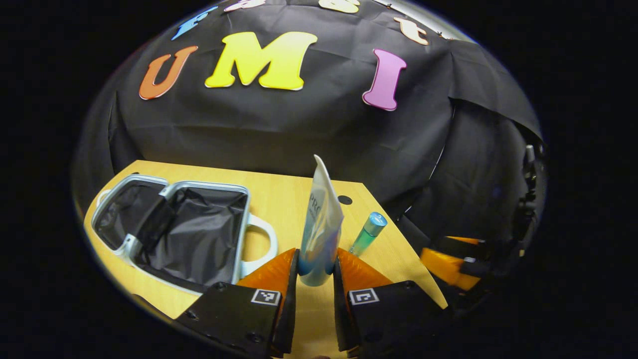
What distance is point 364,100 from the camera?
0.450m

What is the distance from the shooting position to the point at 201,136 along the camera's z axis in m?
0.398

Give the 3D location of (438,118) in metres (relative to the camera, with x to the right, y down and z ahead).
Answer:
(0.542, -0.320, 0.508)

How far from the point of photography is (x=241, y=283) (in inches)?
2.78

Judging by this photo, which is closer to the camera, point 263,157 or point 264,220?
point 264,220

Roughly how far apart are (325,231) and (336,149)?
1.556 feet

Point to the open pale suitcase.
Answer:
[172,229]

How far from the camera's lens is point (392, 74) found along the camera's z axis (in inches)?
15.87

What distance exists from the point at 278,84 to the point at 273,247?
0.477 m

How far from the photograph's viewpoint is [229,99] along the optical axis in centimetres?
36.3

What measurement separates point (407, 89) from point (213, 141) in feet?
2.438

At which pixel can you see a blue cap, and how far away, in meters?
[367,233], 0.243 meters

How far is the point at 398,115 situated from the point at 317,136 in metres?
0.331

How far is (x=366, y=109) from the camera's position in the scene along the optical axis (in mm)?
472

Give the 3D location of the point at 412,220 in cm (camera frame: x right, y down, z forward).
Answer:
(47.9, 22.9, 68.3)

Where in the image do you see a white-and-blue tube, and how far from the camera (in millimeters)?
(319,227), 95 millimeters

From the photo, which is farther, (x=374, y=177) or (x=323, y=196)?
(x=374, y=177)

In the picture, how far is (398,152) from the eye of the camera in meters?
0.583

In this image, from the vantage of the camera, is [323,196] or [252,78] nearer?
[323,196]

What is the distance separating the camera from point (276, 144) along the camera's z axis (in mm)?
480
